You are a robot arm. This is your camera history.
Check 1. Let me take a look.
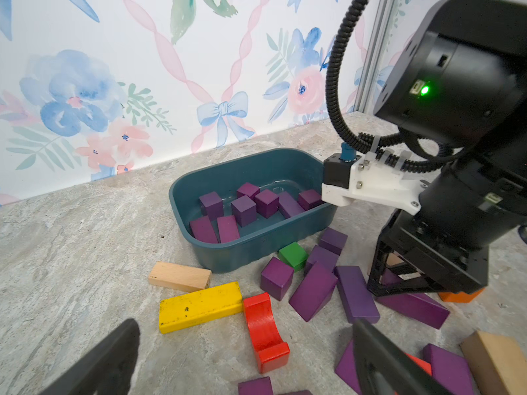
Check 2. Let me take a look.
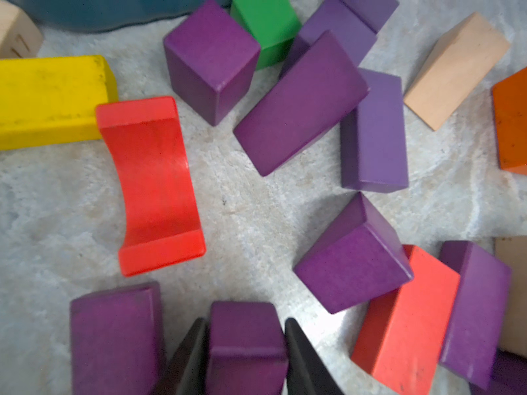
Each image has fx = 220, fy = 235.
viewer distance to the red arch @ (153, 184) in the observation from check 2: 8.8 cm.
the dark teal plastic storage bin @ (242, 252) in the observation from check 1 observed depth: 26.2 cm.
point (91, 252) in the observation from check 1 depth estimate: 30.1 cm.
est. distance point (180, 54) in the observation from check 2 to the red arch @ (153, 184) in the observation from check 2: 4.9 cm.
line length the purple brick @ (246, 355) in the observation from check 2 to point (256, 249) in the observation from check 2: 4.2 cm.
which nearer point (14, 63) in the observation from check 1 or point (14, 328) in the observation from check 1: Point (14, 328) in the observation from check 1.
